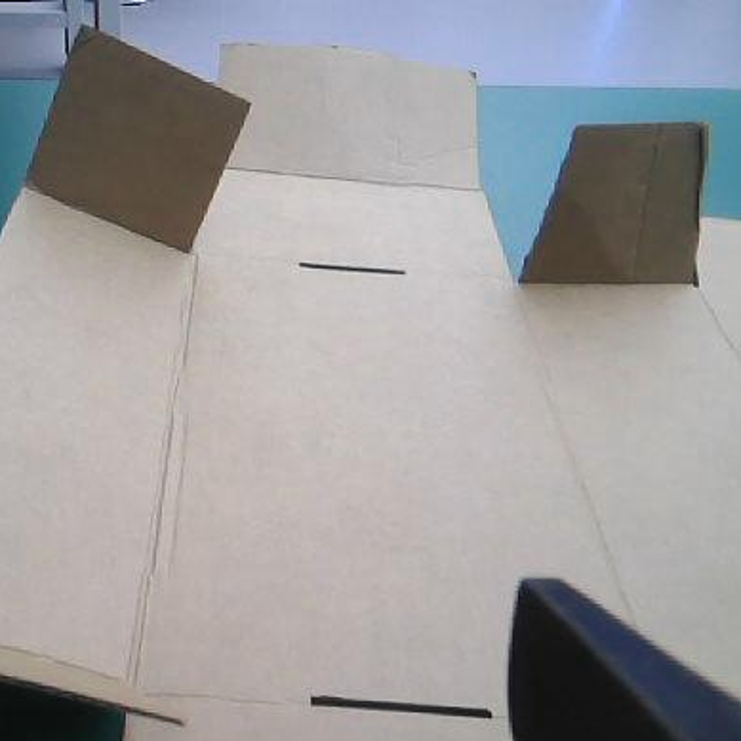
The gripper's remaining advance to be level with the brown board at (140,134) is 426mm.
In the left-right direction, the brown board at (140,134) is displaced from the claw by 47mm to the left.
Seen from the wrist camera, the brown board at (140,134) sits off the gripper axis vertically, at 31mm up.
